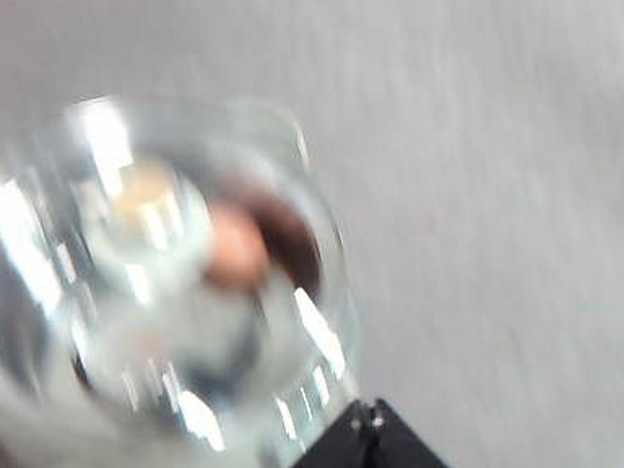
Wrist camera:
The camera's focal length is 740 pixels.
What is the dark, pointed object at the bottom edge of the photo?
A robot's gripper
Measure how far the spot near (236, 246) and the surface at (168, 60) are from each other. (Unit: inches)
11.9
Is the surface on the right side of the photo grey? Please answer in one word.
Yes
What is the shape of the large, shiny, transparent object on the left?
Round
i need the depth for the surface at (485, 436)
(Unit: inches)
21.4
